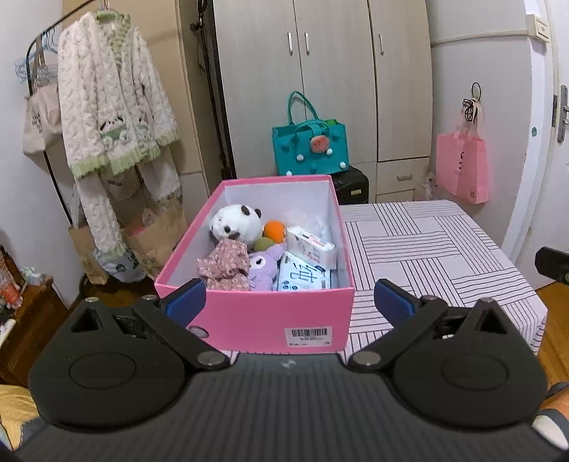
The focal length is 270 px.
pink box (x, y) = (270, 313)
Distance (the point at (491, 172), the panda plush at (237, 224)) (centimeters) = 101.3
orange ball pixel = (275, 230)
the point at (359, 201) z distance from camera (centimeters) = 110.4
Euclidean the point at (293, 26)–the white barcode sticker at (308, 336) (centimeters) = 114.2
